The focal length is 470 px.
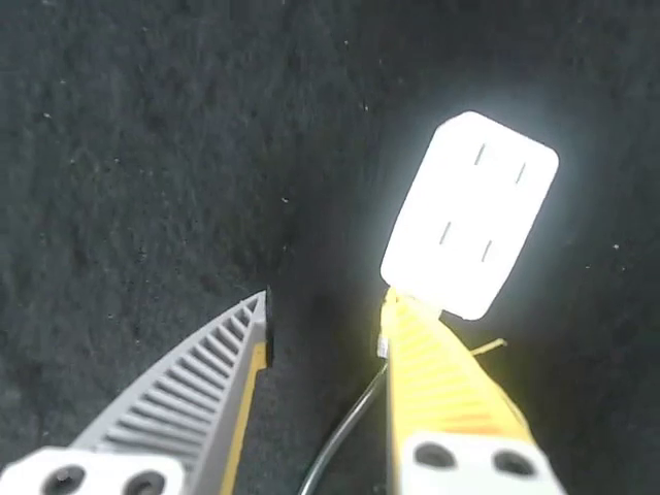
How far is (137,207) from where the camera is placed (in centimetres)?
13.6

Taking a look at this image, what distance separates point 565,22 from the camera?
14.1cm

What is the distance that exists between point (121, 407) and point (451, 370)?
0.061 m

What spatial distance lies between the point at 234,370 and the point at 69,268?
7.0cm

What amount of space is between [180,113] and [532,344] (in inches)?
4.96

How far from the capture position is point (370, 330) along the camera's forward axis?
5.58 inches

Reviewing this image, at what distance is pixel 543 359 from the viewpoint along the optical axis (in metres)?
0.145

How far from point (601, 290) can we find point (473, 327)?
0.041 m

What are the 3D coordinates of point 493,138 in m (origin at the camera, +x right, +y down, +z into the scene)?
(0.047, -0.028, 0.126)

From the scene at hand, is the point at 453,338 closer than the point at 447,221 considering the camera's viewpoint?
Yes

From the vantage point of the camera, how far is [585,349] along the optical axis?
0.145m

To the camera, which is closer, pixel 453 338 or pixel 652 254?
pixel 453 338

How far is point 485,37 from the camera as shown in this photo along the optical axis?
5.51 inches

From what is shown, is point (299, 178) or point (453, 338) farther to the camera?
point (299, 178)

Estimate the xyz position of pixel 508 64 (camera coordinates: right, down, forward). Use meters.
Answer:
(0.057, -0.053, 0.141)

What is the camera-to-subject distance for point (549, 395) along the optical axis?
5.73 inches

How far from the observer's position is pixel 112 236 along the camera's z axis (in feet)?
0.446

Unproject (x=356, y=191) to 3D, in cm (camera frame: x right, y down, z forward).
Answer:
(1.2, -1.5, 14.0)

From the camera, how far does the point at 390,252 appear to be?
135 millimetres

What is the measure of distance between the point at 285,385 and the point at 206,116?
0.083 metres

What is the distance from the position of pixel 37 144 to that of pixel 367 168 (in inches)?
3.72
